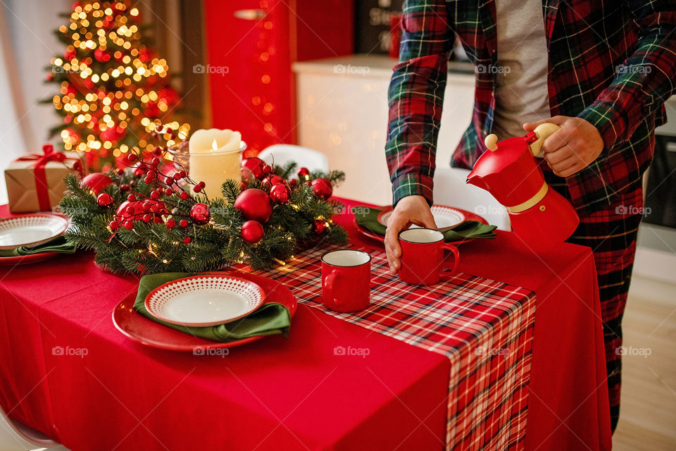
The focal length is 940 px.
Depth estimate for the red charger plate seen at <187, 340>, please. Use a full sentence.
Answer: The camera sees the red charger plate seen at <187, 340> at a depth of 1.47 m.
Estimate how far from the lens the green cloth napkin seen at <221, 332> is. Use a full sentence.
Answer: The green cloth napkin seen at <221, 332> lies at roughly 1.45 m from the camera.
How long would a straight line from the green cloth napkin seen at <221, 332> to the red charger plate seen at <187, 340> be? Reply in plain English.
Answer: Straight-line distance, the green cloth napkin seen at <221, 332> to the red charger plate seen at <187, 340>: 0.06 m.
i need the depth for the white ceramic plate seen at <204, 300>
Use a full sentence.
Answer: Looking through the camera, the white ceramic plate seen at <204, 300> is about 1.61 m away.
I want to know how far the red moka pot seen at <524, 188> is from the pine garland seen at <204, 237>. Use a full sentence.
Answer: The red moka pot seen at <524, 188> and the pine garland seen at <204, 237> sit about 0.59 m from each other.
